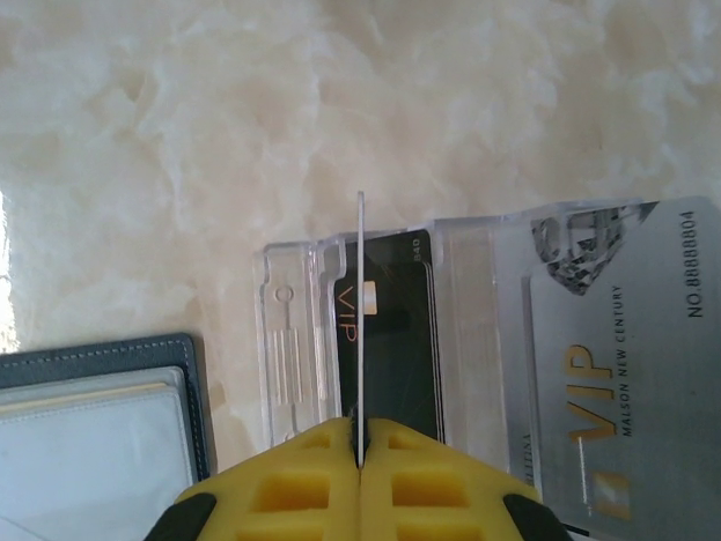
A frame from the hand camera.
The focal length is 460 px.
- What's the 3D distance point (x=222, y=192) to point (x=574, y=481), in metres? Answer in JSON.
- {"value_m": 0.163}
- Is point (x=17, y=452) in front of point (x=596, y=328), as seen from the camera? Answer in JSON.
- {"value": false}
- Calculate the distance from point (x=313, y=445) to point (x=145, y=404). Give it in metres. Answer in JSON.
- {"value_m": 0.122}
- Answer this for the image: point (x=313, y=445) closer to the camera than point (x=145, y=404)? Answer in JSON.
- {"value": true}
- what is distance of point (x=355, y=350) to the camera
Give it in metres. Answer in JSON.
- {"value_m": 0.153}
